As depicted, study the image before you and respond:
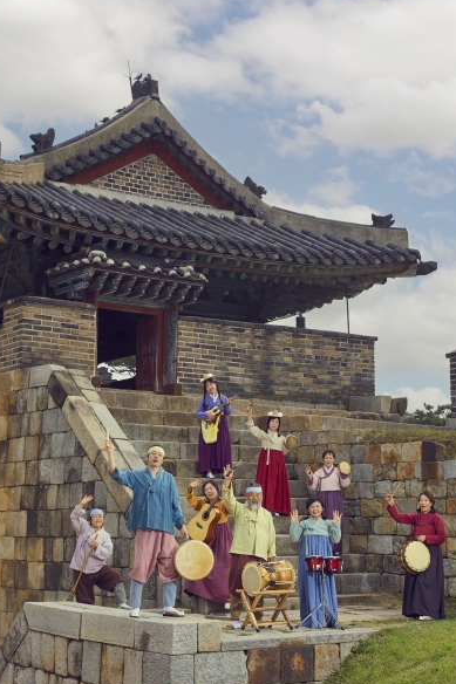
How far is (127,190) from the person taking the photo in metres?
18.4

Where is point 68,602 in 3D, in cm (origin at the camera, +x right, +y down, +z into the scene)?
(-143, 233, 980)

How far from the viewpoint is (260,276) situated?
17.4 meters

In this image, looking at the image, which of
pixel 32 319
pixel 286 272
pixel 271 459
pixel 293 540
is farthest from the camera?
pixel 286 272

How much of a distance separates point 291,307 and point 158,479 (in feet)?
32.1

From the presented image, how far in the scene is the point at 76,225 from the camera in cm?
1431

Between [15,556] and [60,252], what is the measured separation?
439 centimetres

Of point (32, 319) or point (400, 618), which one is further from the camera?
point (32, 319)

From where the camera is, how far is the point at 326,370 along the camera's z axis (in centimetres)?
1751

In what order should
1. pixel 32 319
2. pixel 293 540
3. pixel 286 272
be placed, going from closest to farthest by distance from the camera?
1. pixel 293 540
2. pixel 32 319
3. pixel 286 272

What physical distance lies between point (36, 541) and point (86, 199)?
6.23 m

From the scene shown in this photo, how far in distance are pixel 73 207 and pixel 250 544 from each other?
281 inches

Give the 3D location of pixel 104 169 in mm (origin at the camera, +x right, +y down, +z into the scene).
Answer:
(-2002, -2806, 18171)

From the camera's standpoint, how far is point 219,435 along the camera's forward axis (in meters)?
12.0

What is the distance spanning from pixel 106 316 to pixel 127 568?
900 centimetres

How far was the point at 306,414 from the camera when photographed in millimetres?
16066

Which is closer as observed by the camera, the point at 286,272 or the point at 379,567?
the point at 379,567

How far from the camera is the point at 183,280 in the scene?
15510 mm

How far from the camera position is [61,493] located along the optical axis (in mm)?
11872

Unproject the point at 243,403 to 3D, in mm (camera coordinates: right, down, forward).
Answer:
(212, 858, 15451)

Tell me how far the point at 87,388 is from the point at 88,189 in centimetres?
608

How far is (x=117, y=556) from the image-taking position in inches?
413
